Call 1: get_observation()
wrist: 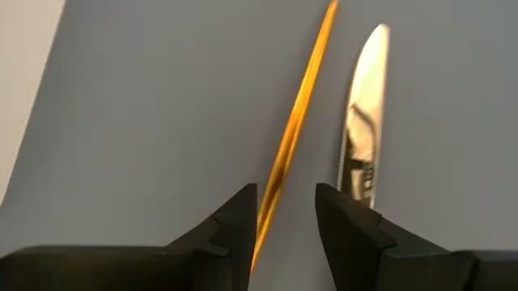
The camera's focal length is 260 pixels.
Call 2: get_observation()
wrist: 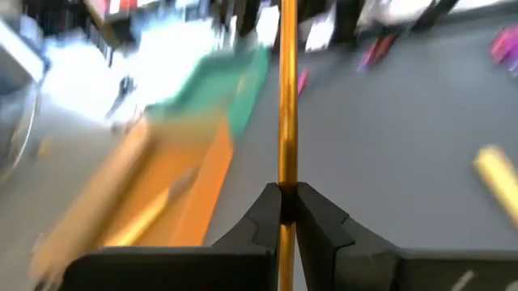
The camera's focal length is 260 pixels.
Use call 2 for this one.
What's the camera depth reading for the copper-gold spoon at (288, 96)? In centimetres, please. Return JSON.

{"result_cm": 10.2}

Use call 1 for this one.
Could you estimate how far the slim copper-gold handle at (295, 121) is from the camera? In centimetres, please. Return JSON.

{"result_cm": 12.1}

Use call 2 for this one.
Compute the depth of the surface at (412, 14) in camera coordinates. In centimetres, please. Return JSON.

{"result_cm": 51.3}

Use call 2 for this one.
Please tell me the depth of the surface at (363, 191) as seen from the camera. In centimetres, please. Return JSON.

{"result_cm": 31.8}

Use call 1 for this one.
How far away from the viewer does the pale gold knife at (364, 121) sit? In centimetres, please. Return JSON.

{"result_cm": 11.9}

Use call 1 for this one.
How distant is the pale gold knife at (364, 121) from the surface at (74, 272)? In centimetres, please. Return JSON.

{"result_cm": 11.5}

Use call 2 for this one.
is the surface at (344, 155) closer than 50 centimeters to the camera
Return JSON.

{"result": true}

